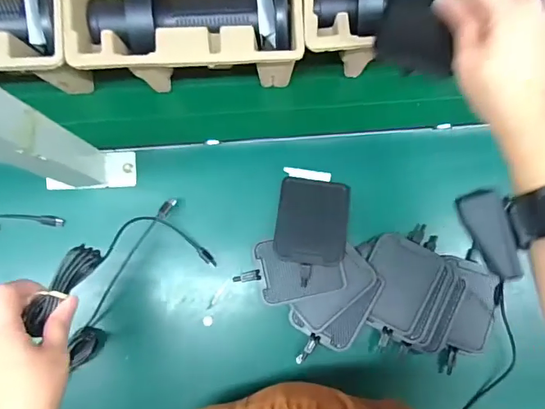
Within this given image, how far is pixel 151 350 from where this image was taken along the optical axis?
536mm

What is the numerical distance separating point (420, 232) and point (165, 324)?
32.1 cm

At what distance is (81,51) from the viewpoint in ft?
1.481

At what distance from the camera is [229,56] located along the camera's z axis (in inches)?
17.75

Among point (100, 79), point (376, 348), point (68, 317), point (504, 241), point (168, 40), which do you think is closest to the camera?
point (504, 241)

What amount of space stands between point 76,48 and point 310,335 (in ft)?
1.232

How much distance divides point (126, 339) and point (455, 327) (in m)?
0.385

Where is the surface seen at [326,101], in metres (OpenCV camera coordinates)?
(0.071, -0.128, 0.588)

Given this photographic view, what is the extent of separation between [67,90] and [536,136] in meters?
0.476

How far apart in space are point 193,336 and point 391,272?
0.246 m

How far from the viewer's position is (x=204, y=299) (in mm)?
518

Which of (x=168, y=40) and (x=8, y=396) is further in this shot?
(x=168, y=40)

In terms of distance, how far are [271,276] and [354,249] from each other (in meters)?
0.101

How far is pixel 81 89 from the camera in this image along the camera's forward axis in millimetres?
540

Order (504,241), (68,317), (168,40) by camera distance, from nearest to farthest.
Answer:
1. (504,241)
2. (68,317)
3. (168,40)

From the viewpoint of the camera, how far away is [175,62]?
0.446 metres

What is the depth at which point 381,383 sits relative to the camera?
1.775 feet

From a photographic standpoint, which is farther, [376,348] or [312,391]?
[376,348]

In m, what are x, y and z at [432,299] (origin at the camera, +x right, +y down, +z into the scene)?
(0.182, 0.110, 0.490)

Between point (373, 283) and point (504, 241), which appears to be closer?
point (504, 241)

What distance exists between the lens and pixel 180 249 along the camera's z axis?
0.515 meters

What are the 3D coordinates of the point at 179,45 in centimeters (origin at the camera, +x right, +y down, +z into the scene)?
(-8.6, -14.7, 44.7)

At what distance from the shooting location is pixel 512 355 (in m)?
0.483
